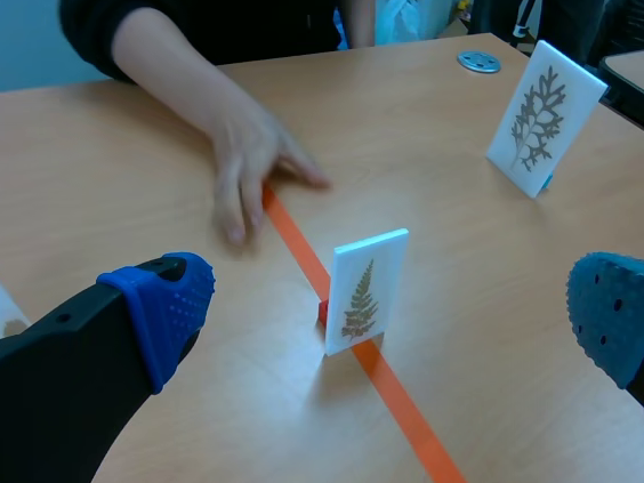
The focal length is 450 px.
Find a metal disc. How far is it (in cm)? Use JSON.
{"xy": [477, 61], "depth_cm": 73.1}
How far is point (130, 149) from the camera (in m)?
0.481
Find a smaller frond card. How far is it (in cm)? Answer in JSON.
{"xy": [555, 97], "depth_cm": 46.1}
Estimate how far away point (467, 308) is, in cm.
40.0
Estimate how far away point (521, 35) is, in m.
1.574
